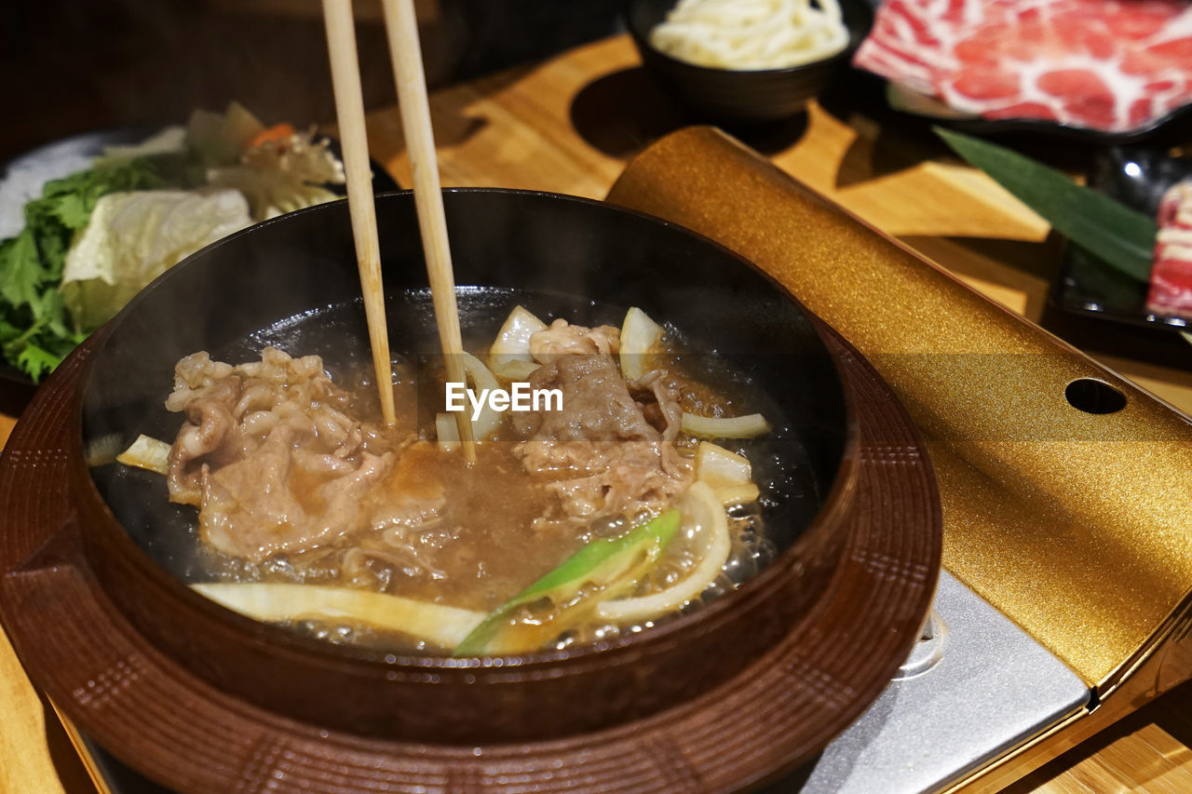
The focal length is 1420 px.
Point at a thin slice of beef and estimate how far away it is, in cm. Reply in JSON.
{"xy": [271, 454], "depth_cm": 46.5}
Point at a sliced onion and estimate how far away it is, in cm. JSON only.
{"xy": [344, 608], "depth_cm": 42.7}
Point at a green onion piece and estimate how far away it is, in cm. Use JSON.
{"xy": [577, 576], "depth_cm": 43.6}
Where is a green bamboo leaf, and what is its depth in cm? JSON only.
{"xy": [1068, 204], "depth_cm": 63.9}
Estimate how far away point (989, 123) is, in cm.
72.7
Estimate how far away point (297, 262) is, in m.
0.53
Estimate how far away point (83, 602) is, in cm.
41.1
